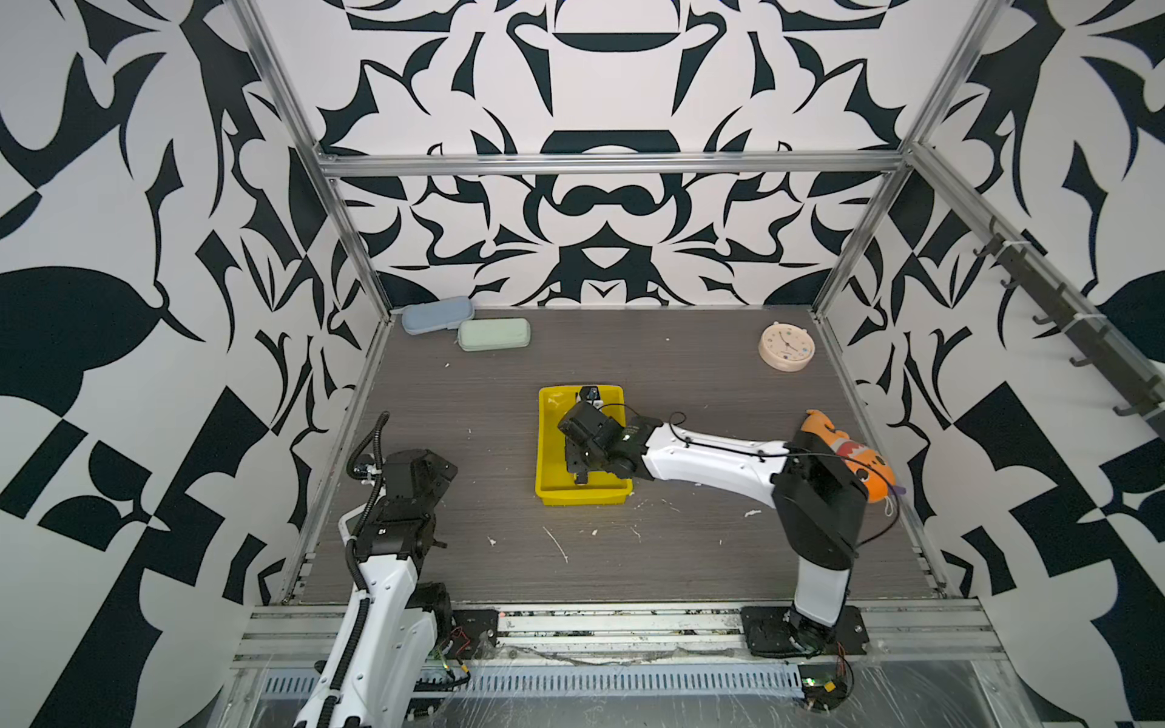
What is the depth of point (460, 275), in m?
1.190
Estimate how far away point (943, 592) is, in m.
0.828
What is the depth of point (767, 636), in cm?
74.6
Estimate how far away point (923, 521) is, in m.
0.908
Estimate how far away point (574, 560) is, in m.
0.837
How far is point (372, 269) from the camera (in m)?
1.166
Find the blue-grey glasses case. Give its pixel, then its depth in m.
(417, 318), 1.183 m
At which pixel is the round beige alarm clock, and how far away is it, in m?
(783, 347), 1.124 m
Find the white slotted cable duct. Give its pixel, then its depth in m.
(702, 680), 0.714 m
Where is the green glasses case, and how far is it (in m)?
(502, 333), 1.145 m
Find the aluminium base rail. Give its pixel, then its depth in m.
(270, 637), 0.767 m
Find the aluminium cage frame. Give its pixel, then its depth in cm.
(897, 162), 94.4 cm
